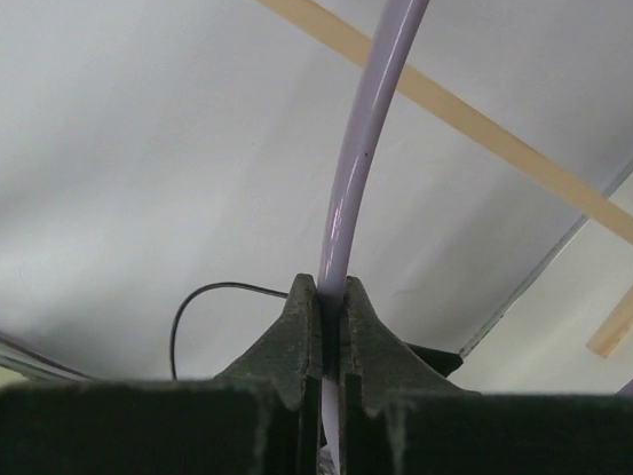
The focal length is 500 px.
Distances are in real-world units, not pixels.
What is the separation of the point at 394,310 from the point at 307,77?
415mm

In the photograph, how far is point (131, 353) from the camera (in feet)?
2.901

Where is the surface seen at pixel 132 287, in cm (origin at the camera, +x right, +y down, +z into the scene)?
(-29.8, 8.1, 81.5)

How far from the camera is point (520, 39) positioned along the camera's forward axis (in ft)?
2.062

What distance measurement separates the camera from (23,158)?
70.5 centimetres

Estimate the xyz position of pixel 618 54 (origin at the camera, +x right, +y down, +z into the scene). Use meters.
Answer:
(0.406, -0.246, 0.636)

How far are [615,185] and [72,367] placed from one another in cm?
94.2

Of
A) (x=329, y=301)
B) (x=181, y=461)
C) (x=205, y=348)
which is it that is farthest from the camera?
(x=205, y=348)

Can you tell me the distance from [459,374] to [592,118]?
1.438 feet

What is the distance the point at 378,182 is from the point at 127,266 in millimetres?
416

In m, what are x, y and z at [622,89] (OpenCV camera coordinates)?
(0.425, -0.205, 0.658)

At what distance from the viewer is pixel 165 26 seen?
62.0 cm

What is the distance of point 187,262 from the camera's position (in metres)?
0.793

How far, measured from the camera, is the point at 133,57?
2.094 ft

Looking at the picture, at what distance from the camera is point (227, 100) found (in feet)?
2.187

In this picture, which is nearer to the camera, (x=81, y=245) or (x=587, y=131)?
(x=587, y=131)

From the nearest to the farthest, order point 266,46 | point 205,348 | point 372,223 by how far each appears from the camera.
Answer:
point 266,46, point 372,223, point 205,348

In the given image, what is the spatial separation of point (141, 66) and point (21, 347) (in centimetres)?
55.0

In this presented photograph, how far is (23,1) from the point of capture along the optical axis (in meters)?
0.605

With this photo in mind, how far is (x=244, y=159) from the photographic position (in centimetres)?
70.7

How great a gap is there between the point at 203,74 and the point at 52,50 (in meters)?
0.190

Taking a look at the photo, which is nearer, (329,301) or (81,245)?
(329,301)
